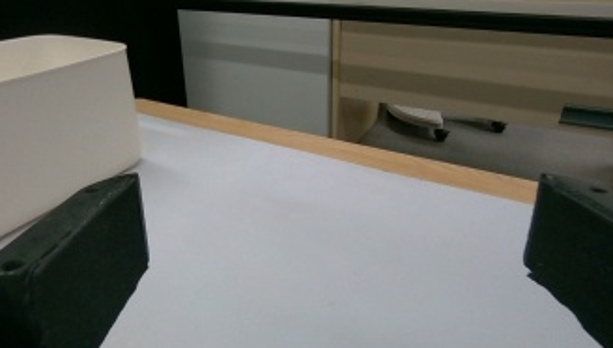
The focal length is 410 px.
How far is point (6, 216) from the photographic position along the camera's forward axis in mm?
377

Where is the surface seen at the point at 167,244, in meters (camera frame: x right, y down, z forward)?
(-0.131, 0.066, 0.379)

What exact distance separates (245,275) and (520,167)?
1.79 m

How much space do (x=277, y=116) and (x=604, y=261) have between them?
1749 millimetres

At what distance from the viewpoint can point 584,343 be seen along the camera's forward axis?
0.28 metres

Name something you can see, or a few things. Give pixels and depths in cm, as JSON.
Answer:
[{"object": "bin", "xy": [4, 135], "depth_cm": 35.3}, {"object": "wooden desk", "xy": [503, 42], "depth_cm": 131.5}]

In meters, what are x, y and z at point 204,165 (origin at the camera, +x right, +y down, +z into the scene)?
(-0.130, -0.011, 0.514)

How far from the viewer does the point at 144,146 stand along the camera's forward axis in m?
0.56

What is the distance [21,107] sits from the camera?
1.178 ft

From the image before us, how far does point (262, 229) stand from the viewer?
1.314 feet

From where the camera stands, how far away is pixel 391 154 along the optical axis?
58.8 cm

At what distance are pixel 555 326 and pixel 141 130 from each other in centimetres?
56.4

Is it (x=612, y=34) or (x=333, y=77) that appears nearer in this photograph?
(x=612, y=34)

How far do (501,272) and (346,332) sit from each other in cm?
14.9

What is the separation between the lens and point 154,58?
5.191 ft

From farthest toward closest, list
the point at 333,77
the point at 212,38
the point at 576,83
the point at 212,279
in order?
the point at 212,38 → the point at 333,77 → the point at 576,83 → the point at 212,279

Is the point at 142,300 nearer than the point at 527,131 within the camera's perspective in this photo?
Yes

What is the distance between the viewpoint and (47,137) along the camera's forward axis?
389 millimetres
